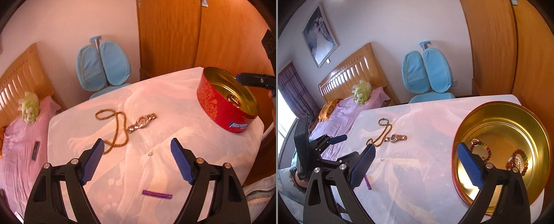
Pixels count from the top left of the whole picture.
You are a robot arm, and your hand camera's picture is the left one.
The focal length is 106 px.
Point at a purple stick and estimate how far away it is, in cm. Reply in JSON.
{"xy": [156, 196], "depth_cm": 15.5}
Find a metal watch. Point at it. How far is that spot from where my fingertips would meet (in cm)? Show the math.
Where the fingertips would meet: at (136, 140), depth ≈ 13.1 cm
Metal watch: at (142, 123), depth ≈ 26.4 cm
Forward = object depth - fingertip depth = 26.4 - 13.1 = 13.3 cm
Right of the fingertips ≈ 1.3 cm
Down from the fingertips ≈ -0.9 cm
Distance = √(forward² + right² + down²) = √(13.3² + 1.3² + (-0.9)²) = 13.4 cm
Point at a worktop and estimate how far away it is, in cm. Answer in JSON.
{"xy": [172, 96], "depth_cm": 33.5}
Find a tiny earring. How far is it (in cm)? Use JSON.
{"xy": [150, 154], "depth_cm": 22.0}
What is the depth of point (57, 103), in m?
0.898
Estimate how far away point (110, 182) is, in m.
0.182
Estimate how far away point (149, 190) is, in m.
0.168
